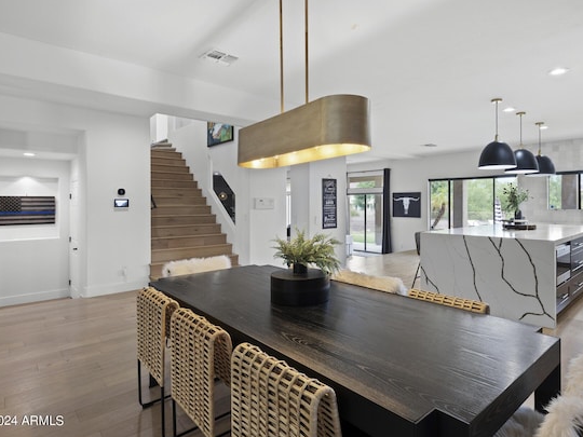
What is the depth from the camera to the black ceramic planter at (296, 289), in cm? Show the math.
Edges: (270, 287), (329, 287)
Physical size parallel to the image plane ≈ 34.0 cm
Size in the image = 329 - 270 = 59 px
Focal length ≈ 350 px
Distance from the camera = focal length · physical size / size in the image = 350 · 34.0 / 59 = 201.7 cm
